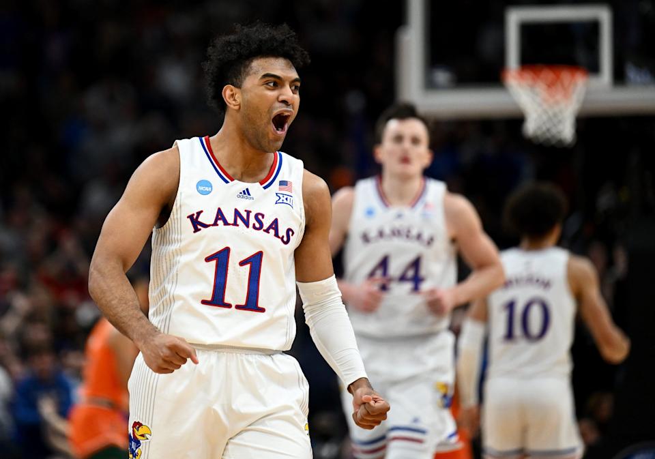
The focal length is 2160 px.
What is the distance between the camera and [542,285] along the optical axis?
15898 mm

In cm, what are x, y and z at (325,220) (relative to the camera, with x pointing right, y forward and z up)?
(-1, 952, 4)

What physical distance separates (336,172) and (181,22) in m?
7.09

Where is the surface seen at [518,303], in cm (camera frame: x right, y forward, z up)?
(141, 1598, -55)

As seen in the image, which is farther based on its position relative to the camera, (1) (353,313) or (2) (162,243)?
(1) (353,313)

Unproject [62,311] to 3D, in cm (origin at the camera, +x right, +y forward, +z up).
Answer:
(-314, 2552, -97)

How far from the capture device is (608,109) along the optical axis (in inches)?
719

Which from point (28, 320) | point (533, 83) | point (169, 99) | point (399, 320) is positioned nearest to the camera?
point (399, 320)

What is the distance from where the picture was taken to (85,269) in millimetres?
27328

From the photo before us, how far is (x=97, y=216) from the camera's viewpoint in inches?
1153

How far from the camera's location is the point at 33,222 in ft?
93.7

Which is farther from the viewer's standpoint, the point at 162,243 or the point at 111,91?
the point at 111,91

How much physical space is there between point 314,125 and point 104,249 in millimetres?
21541

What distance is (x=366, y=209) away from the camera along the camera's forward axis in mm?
14453

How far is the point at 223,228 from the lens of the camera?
8.82 metres

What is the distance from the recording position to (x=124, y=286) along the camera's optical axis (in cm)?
834

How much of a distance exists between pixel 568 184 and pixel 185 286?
16356 millimetres

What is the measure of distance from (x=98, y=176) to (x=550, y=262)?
51.2ft

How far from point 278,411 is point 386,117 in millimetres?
6092

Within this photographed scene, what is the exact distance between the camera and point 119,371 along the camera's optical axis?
15.8m

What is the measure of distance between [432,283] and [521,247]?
2462mm

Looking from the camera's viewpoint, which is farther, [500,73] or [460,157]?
[460,157]

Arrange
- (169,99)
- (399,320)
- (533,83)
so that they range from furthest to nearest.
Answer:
(169,99)
(533,83)
(399,320)
